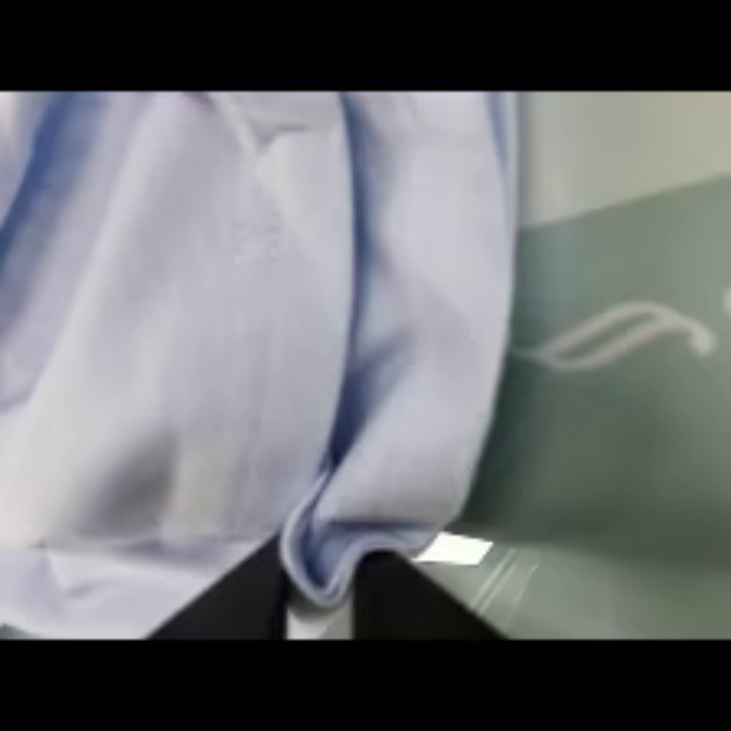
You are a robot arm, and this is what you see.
Estimate how far the spot at pixel 709,458 lies from the spot at pixel 719,282 in the physical scene.
Estimated: 2.9 cm.

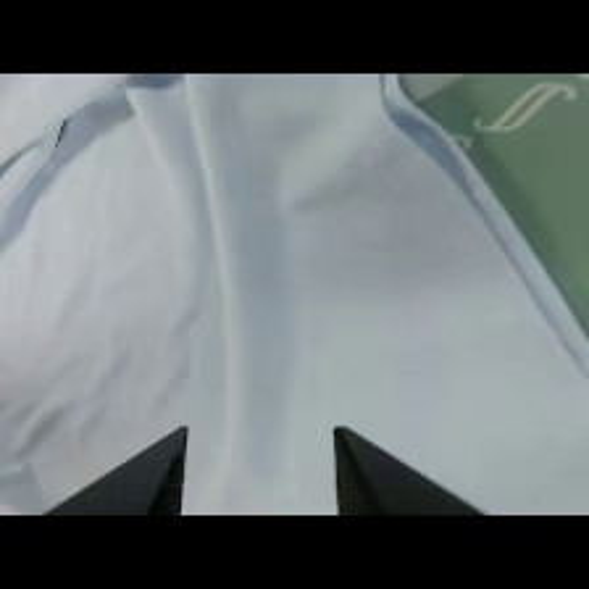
Estimate how far the spot at pixel 316,443 lies from the spot at pixel 122,406 in the physical scene.
Estimated: 16.5 cm.

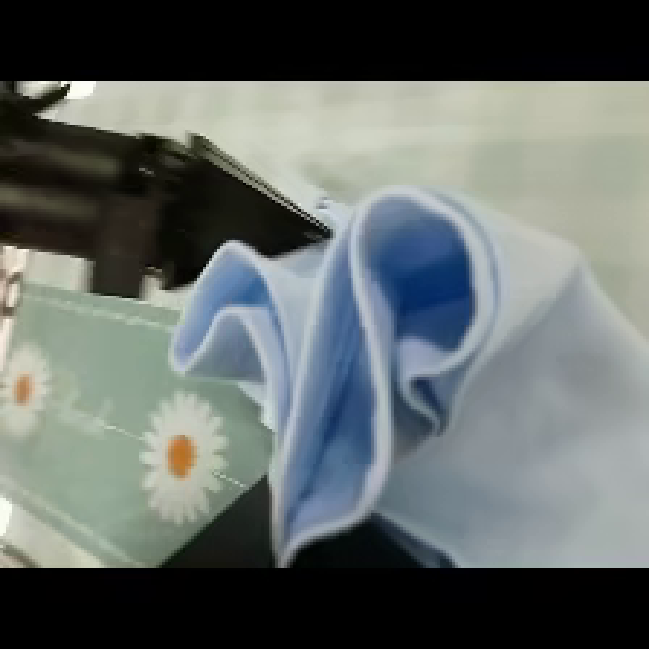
Estimate how far the spot at pixel 134,120 lies from the spot at pixel 427,149 in the physical scene.
Estimated: 39.3 cm.

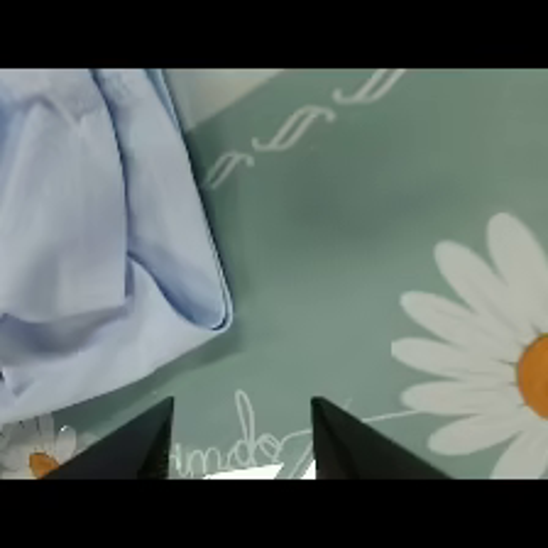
Estimate how far the spot at pixel 532,351 lies from the spot at pixel 448,231 in the physical scene.
Estimated: 5.3 cm.

